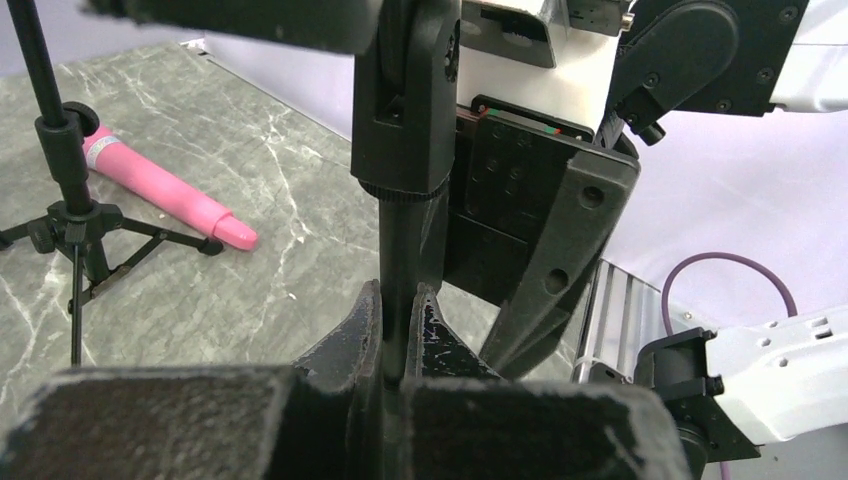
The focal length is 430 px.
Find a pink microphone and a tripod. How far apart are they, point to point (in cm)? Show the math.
Pink microphone: pixel (113, 159), depth ≈ 40.8 cm
Tripod: pixel (75, 225), depth ≈ 28.1 cm
Gap in the image plane ≈ 9.5 cm
Depth gap = 40.8 − 28.1 = 12.7 cm
Distance = √(gap in the image plane² + depth gap²) = √(9.5² + 12.7²) = 15.9 cm
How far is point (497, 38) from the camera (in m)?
0.14
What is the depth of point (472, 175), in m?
0.15
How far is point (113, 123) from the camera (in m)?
0.48
